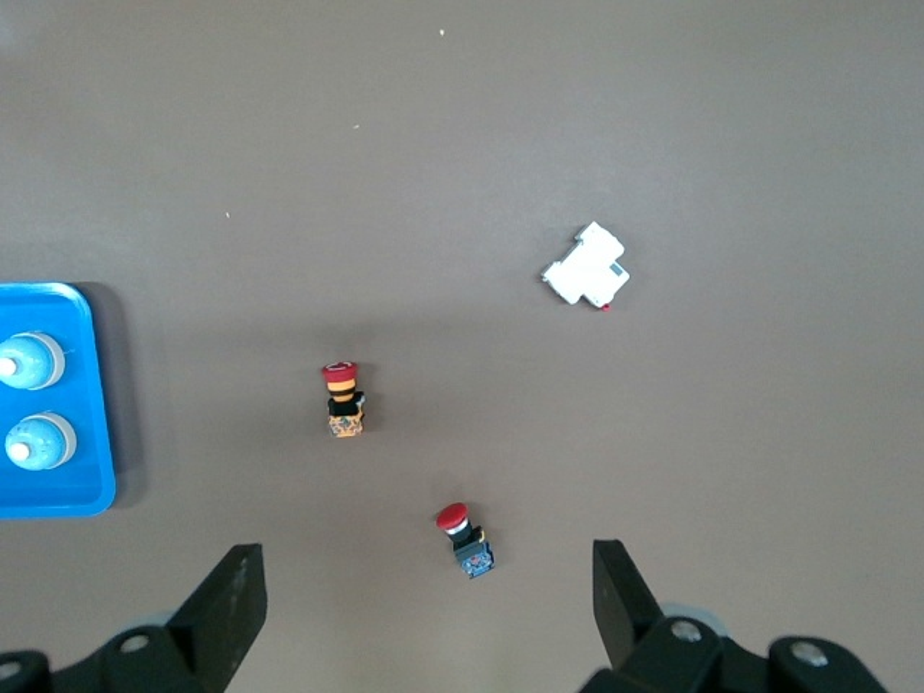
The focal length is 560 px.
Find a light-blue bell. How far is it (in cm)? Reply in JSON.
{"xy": [31, 354], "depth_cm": 58.7}
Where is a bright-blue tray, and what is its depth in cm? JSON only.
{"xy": [75, 490], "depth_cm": 64.9}
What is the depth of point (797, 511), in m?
0.635
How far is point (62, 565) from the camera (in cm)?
67.3
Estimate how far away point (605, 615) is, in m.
0.135
